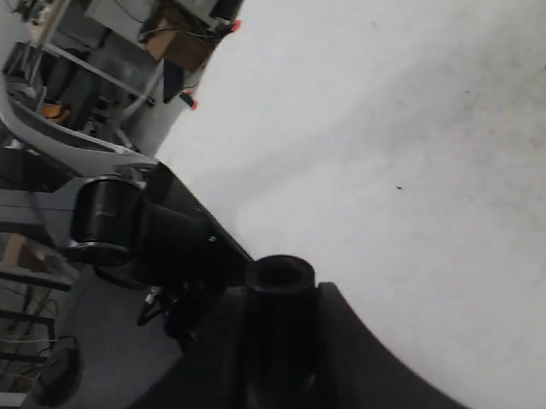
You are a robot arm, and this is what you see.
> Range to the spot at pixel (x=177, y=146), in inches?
Looks like 28.1 in.
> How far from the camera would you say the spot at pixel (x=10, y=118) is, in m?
0.876 m from the camera.
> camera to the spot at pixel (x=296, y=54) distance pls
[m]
Looks like 0.551 m.
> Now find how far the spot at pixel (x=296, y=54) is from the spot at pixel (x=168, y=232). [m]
About 0.285 m, straight-line.
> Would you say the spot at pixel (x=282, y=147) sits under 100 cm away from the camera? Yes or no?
Yes
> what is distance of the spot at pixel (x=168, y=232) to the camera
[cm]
Maybe 54.2 cm.
